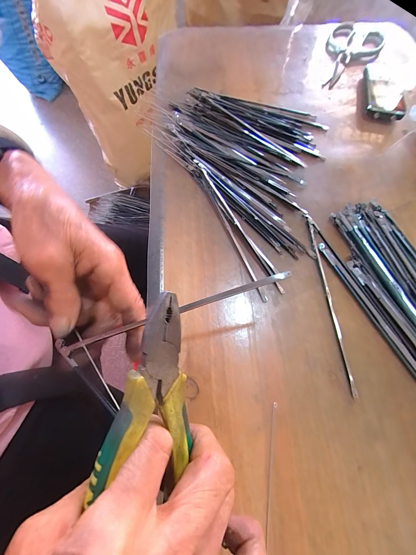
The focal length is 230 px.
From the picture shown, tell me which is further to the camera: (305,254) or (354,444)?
(305,254)

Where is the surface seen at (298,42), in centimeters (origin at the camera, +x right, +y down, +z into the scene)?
(17.0, -44.0, 43.4)

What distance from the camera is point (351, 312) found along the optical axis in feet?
0.746

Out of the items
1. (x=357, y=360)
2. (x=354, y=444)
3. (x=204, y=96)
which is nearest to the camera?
(x=354, y=444)

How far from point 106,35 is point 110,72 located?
73 millimetres

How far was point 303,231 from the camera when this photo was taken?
26.9 cm

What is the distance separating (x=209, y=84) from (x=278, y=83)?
0.119 m

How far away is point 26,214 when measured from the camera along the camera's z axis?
161 millimetres

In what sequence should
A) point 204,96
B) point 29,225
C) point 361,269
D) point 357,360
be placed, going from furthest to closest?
point 204,96 > point 361,269 > point 357,360 > point 29,225

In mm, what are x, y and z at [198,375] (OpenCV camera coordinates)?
(-9, 86, 204)

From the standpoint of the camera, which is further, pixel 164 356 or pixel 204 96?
pixel 204 96

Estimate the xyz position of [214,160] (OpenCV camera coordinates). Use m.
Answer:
(0.008, -0.152, 0.302)

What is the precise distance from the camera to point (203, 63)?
0.403 m

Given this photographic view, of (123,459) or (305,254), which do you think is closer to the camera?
(123,459)

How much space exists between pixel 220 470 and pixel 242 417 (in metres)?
0.088

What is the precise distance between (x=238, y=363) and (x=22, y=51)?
1940mm

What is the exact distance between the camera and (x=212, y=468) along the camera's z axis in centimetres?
11.1

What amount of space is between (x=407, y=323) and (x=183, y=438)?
22.7 cm

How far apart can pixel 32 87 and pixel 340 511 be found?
6.822 feet

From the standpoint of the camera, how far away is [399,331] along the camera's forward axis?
21.9 centimetres

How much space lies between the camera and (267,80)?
399 mm

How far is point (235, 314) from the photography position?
228 millimetres

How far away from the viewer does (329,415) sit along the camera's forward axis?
19.2 cm
